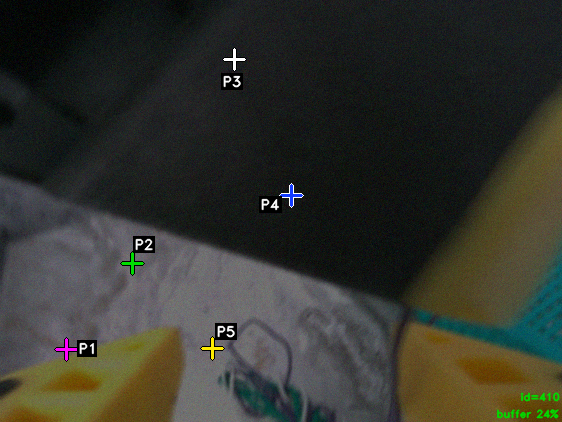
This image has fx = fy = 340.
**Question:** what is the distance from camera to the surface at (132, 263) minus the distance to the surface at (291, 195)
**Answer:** The gap is 371 millimetres.

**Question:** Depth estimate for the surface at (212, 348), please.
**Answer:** It's about 307 millimetres away.

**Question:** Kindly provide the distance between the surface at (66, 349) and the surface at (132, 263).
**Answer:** I'd say 114 millimetres.

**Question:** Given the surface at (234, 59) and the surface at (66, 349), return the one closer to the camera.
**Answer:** The surface at (234, 59).

